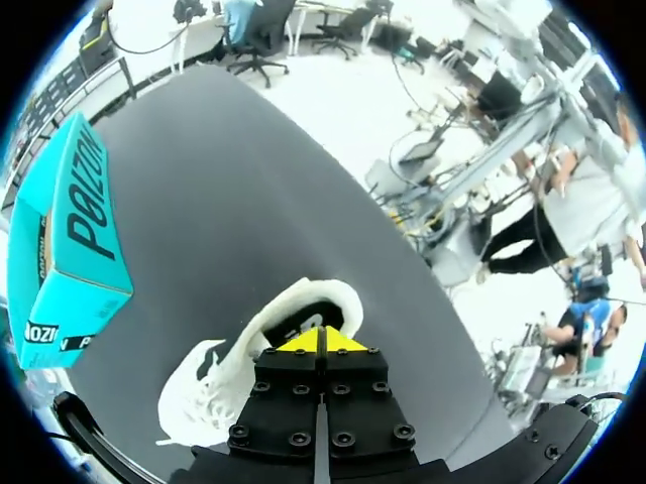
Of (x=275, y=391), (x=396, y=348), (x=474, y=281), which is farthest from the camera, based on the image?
(x=474, y=281)

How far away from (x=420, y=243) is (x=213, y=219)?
3.540 feet

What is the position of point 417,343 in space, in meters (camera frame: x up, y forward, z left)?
(-0.142, 0.273, -0.137)

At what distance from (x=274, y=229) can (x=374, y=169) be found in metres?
0.890

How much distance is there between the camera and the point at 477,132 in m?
2.144

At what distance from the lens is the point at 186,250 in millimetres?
247

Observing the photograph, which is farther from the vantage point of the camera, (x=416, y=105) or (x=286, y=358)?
(x=416, y=105)

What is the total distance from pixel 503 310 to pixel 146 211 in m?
2.147

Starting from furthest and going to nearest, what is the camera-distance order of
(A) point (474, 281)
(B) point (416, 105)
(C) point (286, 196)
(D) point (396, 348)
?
1. (B) point (416, 105)
2. (A) point (474, 281)
3. (C) point (286, 196)
4. (D) point (396, 348)

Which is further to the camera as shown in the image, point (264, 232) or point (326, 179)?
point (326, 179)

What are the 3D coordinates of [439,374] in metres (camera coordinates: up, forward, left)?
(-0.204, 0.263, -0.185)

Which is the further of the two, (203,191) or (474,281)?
(474,281)

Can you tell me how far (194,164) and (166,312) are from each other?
0.776ft

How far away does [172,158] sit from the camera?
11.19 inches

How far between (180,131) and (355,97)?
6.366 ft

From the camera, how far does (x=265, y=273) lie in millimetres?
262

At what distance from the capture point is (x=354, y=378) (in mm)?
74

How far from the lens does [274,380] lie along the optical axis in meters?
0.072

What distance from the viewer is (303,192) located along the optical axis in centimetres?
31.1

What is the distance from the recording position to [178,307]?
22.2 centimetres

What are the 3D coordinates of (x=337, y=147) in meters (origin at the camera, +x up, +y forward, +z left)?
(0.702, 1.371, -0.089)

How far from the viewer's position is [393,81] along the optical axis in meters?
2.055

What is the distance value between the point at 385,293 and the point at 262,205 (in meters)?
0.214
